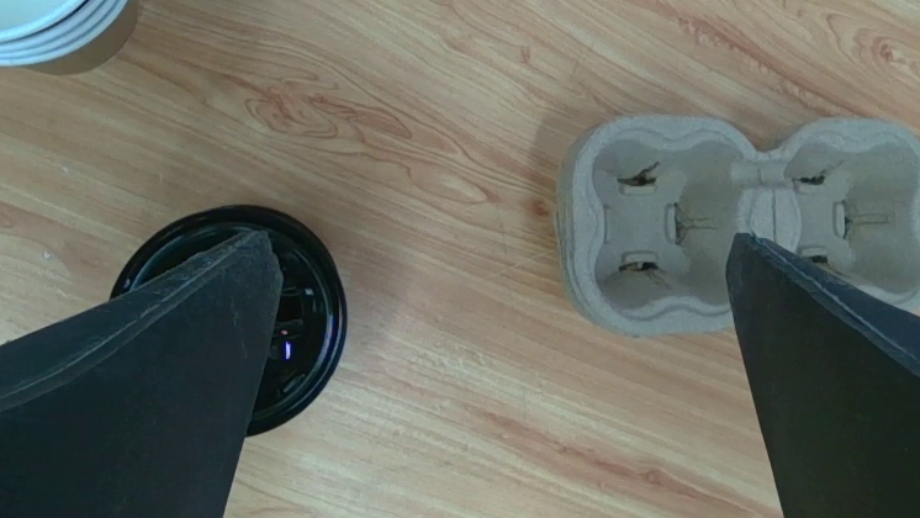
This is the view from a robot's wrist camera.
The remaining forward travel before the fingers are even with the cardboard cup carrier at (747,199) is 6.2 inches.
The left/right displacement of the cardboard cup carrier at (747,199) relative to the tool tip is 4.7 inches to the right.
